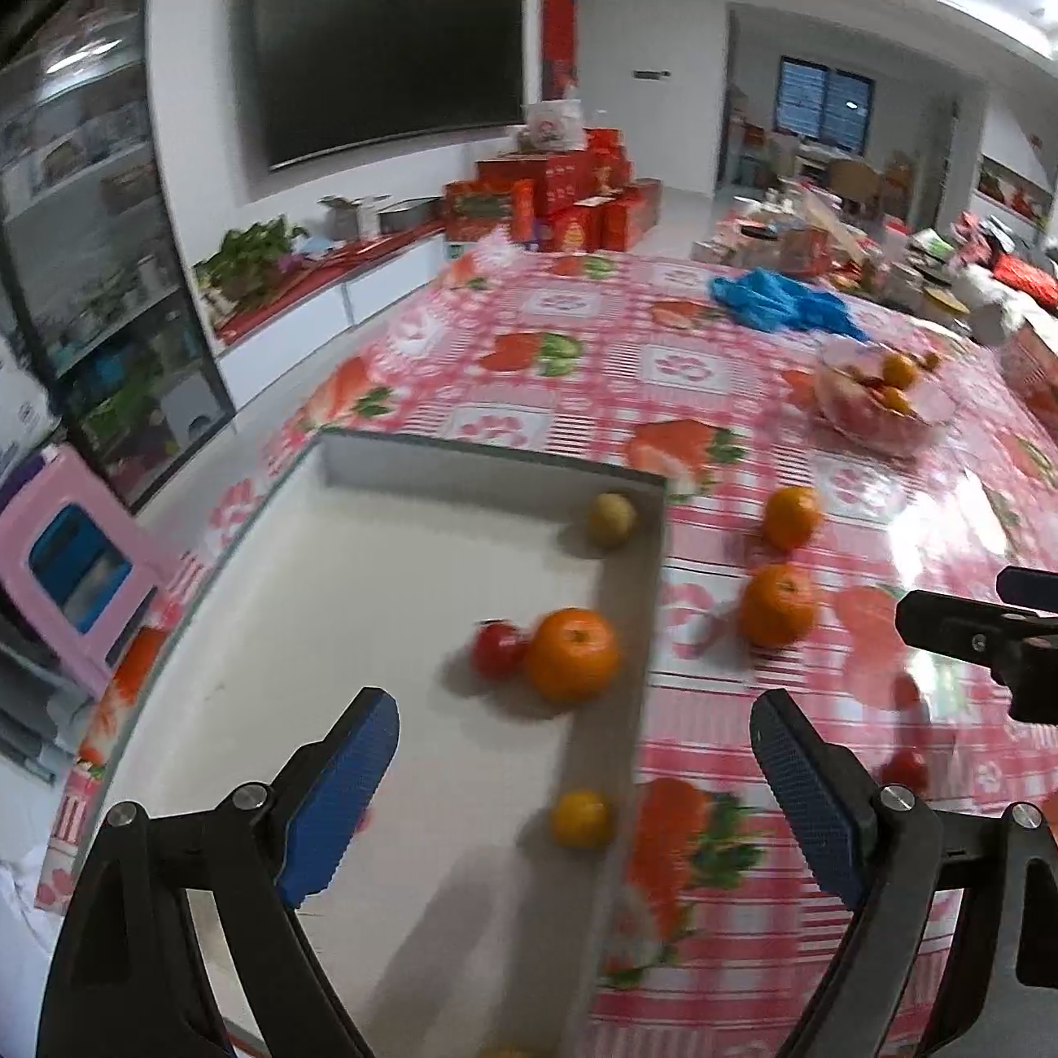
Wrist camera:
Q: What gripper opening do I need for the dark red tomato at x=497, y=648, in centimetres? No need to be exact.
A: Approximately 2 centimetres.
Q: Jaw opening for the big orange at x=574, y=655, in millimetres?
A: Approximately 37 millimetres.
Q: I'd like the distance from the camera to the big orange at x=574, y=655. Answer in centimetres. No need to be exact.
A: Approximately 19 centimetres.
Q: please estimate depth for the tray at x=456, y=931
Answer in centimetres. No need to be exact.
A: Approximately 14 centimetres.
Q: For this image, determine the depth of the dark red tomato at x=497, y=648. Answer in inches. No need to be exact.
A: Approximately 8 inches.
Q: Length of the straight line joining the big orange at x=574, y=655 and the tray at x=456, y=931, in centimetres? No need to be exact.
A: Approximately 12 centimetres.
